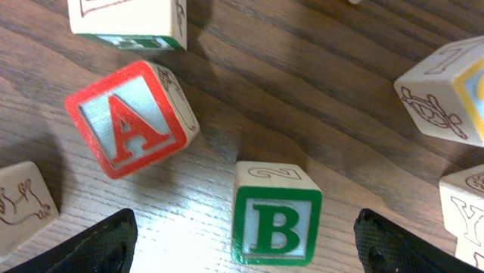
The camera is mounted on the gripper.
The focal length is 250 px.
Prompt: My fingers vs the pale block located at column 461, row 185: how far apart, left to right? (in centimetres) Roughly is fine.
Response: From here, 10 cm right.

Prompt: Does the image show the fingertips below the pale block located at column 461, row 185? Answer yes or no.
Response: Yes.

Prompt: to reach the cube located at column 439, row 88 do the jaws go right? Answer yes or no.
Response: Yes

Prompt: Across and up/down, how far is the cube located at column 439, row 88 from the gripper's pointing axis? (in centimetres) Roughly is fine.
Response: Move 7 cm right and 5 cm up.

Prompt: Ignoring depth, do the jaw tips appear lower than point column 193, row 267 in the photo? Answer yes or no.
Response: No.

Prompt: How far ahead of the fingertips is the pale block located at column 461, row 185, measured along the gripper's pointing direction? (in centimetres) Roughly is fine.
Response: About 2 cm.

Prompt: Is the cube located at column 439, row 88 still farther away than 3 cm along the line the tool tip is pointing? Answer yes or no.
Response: No

